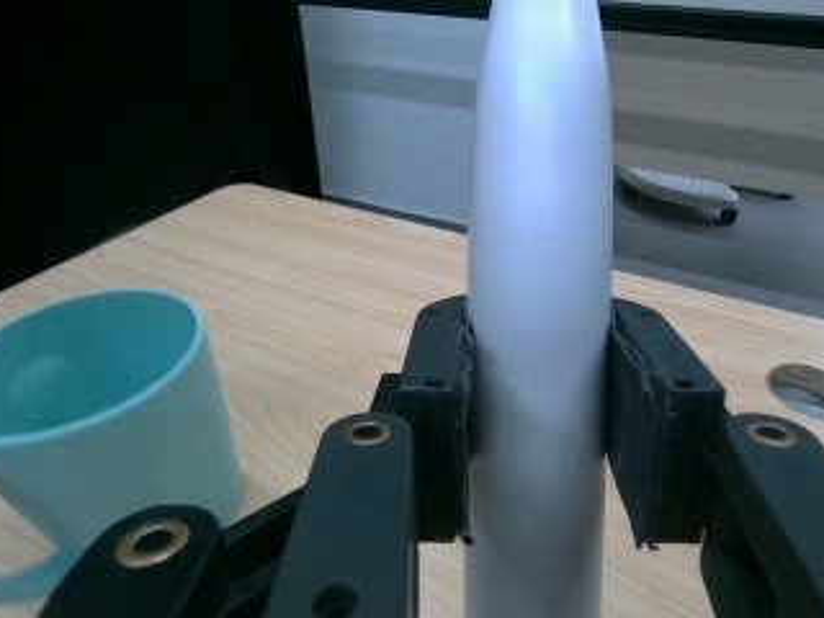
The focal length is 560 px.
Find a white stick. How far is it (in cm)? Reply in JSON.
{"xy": [542, 160], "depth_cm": 8.7}
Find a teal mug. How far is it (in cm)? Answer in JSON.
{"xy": [106, 341], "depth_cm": 26.2}
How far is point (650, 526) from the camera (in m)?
0.079
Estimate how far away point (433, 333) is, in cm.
9.1
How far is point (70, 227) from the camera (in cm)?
127.2
